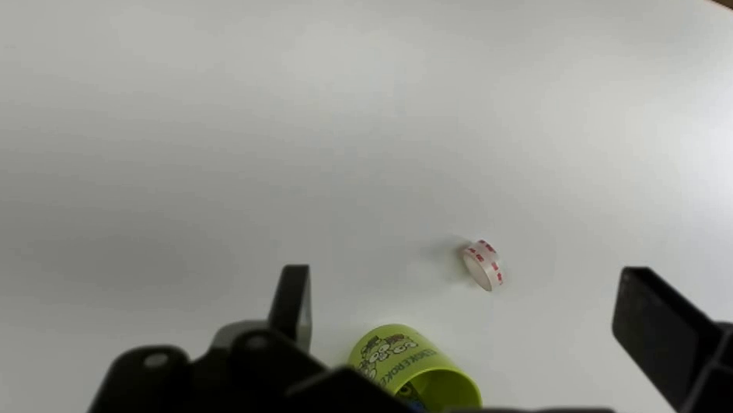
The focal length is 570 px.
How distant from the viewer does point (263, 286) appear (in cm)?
47.0

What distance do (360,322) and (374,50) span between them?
232 mm

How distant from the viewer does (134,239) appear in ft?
1.424

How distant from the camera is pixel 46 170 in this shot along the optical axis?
40.9cm

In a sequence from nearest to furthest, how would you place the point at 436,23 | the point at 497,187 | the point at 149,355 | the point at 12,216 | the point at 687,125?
the point at 149,355
the point at 12,216
the point at 436,23
the point at 497,187
the point at 687,125

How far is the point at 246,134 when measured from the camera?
1.466 feet

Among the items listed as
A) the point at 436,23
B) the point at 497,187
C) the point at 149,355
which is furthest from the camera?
the point at 497,187

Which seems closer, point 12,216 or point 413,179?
point 12,216

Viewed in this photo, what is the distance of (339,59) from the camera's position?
1.507 feet

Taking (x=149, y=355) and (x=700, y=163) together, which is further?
(x=700, y=163)

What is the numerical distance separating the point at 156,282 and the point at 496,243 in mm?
300

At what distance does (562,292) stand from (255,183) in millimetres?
319

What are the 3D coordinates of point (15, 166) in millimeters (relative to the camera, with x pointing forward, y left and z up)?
(402, 249, 28)

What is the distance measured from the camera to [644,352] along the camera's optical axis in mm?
145

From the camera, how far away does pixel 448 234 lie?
1.689 feet

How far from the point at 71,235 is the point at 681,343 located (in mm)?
411

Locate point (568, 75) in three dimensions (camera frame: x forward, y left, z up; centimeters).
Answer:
(52.5, -18.4, 11.9)

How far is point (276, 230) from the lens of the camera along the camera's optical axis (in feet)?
1.530

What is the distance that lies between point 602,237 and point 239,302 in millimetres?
356

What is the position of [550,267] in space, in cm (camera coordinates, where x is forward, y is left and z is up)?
(55.5, -17.9, -5.9)

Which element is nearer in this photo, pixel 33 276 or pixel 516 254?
pixel 33 276

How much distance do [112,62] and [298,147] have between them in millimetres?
148

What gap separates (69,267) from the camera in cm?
42.3
